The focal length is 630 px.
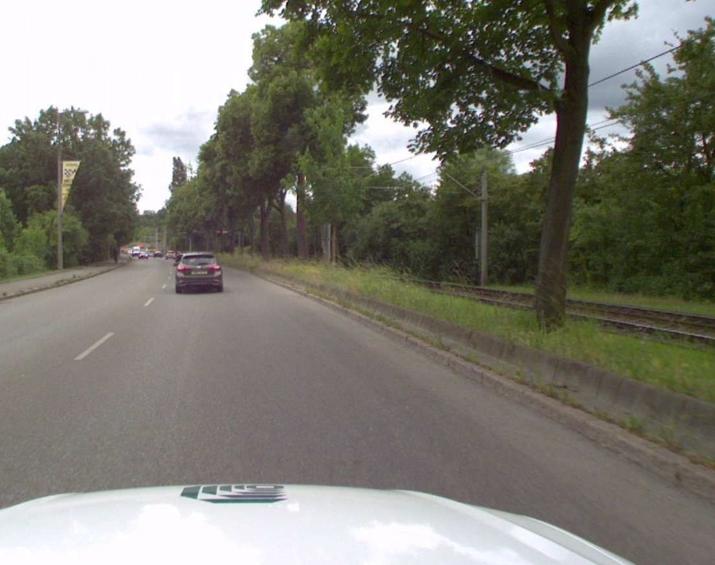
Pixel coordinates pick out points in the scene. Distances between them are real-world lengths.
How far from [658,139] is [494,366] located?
961 inches

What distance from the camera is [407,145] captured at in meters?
13.3

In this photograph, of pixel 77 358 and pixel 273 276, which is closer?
pixel 77 358

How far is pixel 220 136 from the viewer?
3641cm

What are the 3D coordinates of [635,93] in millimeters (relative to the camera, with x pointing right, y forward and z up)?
(10831, 28221, 7657)

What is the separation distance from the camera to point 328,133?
30.0m

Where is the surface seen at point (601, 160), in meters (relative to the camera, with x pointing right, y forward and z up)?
(13.00, 38.52, 6.78)

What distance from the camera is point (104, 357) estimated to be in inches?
337

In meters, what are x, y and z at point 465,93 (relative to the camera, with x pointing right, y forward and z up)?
(2.21, 14.47, 4.11)

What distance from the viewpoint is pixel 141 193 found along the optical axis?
2626 inches

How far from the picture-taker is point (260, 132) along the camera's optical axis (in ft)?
111

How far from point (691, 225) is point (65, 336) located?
84.1 ft

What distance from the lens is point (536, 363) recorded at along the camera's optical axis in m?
6.85

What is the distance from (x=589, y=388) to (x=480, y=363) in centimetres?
171

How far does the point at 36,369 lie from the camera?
7.66 metres

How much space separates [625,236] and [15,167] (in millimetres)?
52540

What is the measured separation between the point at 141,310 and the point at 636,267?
23.7m

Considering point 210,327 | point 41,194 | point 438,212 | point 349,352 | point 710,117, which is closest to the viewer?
point 349,352

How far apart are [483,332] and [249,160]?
98.4 ft

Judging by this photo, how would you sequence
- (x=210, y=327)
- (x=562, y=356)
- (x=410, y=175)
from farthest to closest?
(x=410, y=175) > (x=210, y=327) > (x=562, y=356)

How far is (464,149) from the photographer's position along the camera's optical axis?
13517mm

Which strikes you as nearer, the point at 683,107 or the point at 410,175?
the point at 683,107

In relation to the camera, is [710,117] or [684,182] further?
[684,182]
